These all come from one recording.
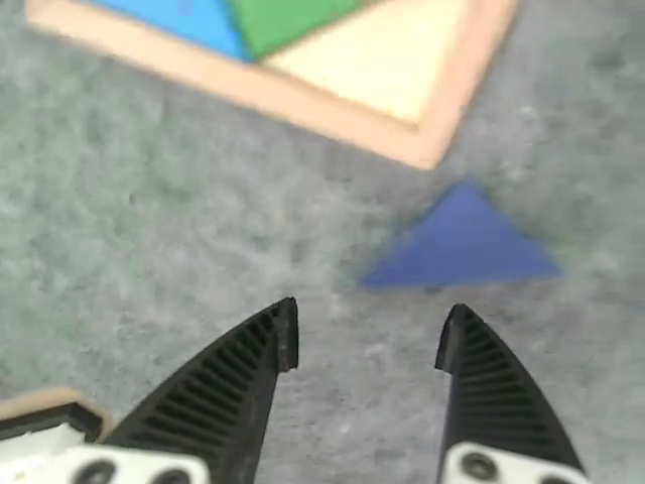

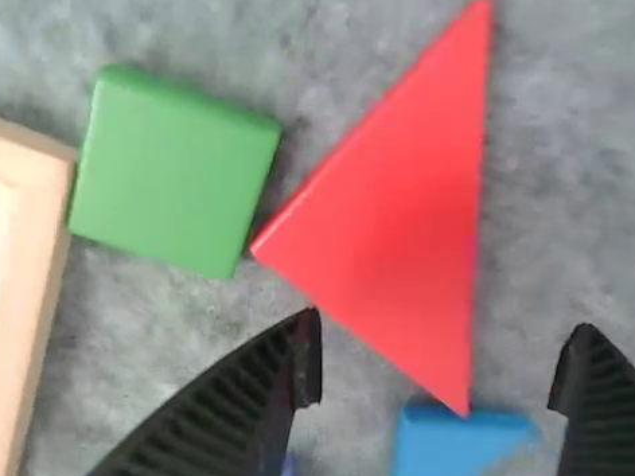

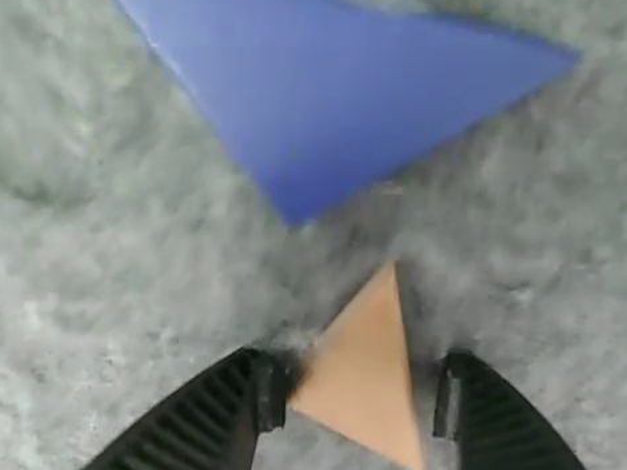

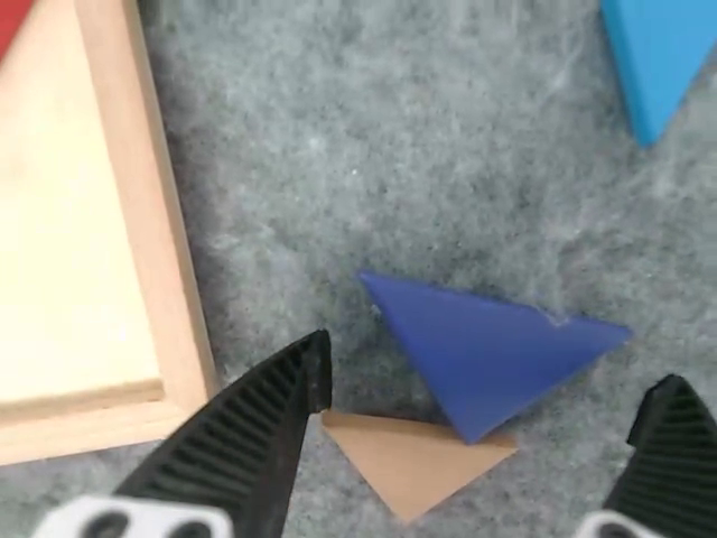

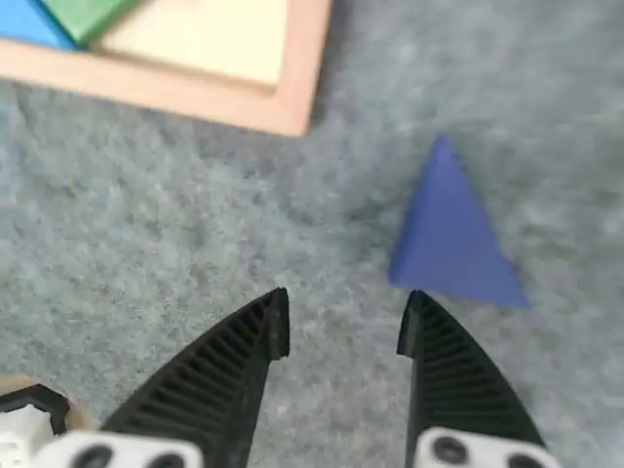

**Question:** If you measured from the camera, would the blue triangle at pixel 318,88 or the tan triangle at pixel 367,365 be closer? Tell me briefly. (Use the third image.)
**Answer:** The blue triangle, I think.

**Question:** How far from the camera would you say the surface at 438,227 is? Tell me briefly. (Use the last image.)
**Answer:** About 13.8 centimetres.

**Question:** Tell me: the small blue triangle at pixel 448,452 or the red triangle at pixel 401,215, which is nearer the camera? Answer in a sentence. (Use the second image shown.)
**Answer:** It looks like the red triangle is nearer.

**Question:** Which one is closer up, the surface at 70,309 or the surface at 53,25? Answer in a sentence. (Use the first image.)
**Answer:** The surface at 53,25 is the nearer one.

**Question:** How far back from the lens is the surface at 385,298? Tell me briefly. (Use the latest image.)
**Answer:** Looks like 15.6 centimetres.

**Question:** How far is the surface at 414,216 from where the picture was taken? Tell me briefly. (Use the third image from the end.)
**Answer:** About 10.2 centimetres from the camera.

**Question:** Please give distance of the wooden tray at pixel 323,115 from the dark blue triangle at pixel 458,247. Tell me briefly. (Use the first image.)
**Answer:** About 6.4 centimetres apart.

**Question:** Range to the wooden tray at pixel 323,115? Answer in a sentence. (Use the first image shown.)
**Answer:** It's about 13.8 centimetres away.

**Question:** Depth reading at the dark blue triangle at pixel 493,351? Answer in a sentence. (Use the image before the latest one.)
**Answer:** It's 11.6 centimetres away.

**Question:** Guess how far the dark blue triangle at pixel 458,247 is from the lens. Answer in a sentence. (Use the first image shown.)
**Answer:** It's 15.7 centimetres away.

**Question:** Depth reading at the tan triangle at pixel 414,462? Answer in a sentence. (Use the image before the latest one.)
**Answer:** The depth is 12.1 centimetres.

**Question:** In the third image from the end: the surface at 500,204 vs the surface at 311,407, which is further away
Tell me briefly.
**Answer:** The surface at 311,407, I'd say.

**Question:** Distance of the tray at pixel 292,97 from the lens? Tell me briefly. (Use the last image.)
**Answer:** 12.3 centimetres from the camera.

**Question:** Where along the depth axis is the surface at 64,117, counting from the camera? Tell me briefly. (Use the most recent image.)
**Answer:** Roughly 13.4 centimetres.

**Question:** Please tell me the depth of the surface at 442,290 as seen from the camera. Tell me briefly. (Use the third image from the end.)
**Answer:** 10.7 centimetres, roughly.

